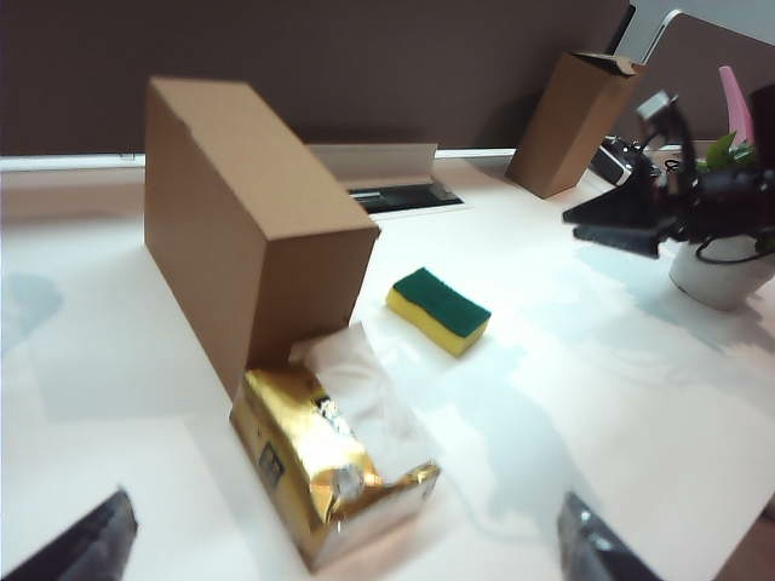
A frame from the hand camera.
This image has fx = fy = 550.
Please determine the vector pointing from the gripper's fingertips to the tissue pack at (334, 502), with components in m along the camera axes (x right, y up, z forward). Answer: (-0.031, -0.097, 0.258)
